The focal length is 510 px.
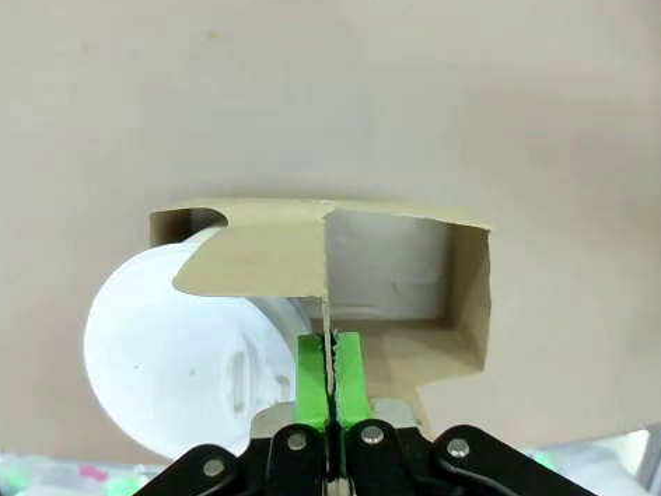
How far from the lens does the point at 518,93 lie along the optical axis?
0.491 metres

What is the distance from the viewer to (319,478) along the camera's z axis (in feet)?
0.306

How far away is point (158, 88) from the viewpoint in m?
0.448

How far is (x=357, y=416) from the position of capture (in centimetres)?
11.3

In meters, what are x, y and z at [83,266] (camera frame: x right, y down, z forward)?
(-0.243, 0.019, 0.460)

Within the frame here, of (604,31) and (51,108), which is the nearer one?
(51,108)

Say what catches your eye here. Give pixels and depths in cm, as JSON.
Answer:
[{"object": "carrier", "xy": [402, 271], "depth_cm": 49.7}]

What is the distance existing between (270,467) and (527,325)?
0.491 m

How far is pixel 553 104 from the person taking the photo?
498 mm

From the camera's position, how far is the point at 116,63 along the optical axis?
0.438 m

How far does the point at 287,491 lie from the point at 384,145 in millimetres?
423

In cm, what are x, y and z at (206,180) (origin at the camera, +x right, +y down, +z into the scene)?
(-11.6, -6.4, 46.5)

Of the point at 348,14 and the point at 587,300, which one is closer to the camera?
the point at 348,14

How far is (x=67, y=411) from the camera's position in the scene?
1.567ft

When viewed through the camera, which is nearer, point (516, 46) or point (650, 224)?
point (516, 46)

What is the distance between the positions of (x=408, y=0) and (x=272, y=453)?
0.474m

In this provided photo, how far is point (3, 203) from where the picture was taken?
441 mm

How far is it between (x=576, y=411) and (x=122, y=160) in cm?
58.8
